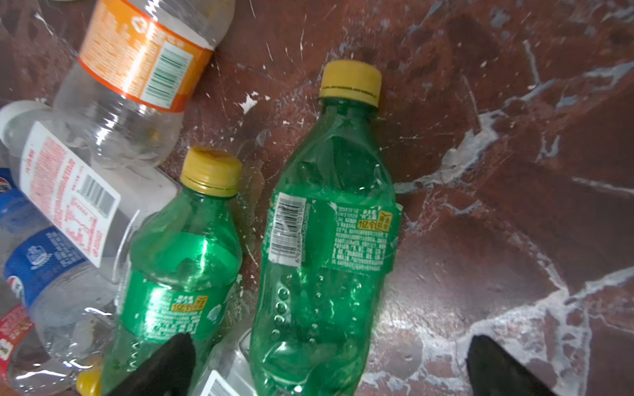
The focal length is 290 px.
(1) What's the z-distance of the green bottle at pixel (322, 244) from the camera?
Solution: That's 13.9cm.
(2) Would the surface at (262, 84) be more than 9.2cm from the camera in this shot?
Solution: yep
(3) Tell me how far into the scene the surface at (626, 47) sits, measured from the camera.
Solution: Somewhere near 11.5cm.
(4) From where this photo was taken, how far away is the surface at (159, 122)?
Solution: It's 17.1cm away.
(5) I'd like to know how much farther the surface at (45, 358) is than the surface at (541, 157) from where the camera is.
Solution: I'd say 8.5cm.
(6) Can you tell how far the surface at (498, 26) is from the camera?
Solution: Estimated at 13.0cm.
